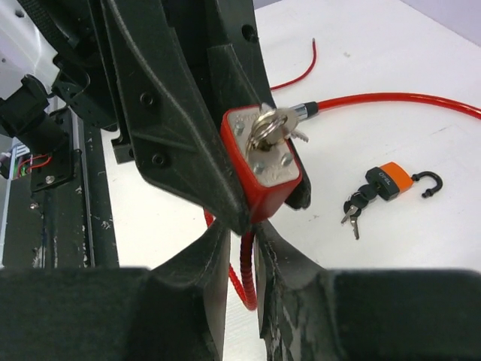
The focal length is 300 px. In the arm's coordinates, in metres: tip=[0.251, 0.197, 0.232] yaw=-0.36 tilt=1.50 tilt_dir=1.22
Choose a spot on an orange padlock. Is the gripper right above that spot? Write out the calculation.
Orange padlock: at (389, 182)
Where the gripper would land: (241, 220)
Offset right in the picture ~ 0.160 m
Offset up in the picture ~ 0.148 m
Picture right, in the arm's axes = (cos(yaw), sin(yaw)) = (cos(-0.36), sin(-0.36)) = (0.936, -0.352)
Picture up, in the arm's axes = (-sin(yaw), cos(yaw)) = (0.352, 0.936)
Move = offset right * picture right + offset up * picture up = 0.160 * (0.936, -0.352) + 0.148 * (0.352, 0.936) = (0.202, 0.082) m
New position = tip + move = (0.251, 0.197) + (0.202, 0.082) = (0.453, 0.279) m
Length of the move = sqrt(0.202**2 + 0.082**2) = 0.218 m
Lined up (within 0.02 m)? 0.218 >= 0.02, so no
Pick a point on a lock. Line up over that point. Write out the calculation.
Lock: at (264, 169)
Where the gripper would land: (241, 220)
Offset right in the picture ~ 0.016 m
Offset up in the picture ~ -0.014 m (as if seen from straight overhead; perspective puts the point's pixel above the landing spot)
Picture right, in the arm's axes = (cos(yaw), sin(yaw)) = (cos(-0.36), sin(-0.36)) = (0.936, -0.352)
Picture up, in the arm's axes = (-sin(yaw), cos(yaw)) = (0.352, 0.936)
Move = offset right * picture right + offset up * picture up = 0.016 * (0.936, -0.352) + (-0.014) * (0.352, 0.936) = (0.010, -0.019) m
New position = tip + move = (0.251, 0.197) + (0.010, -0.019) = (0.261, 0.178) m
Length of the move = sqrt(0.010**2 + (-0.019)**2) = 0.021 m
Lined up before the move (within 0.02 m)? 0.021 >= 0.02, so no
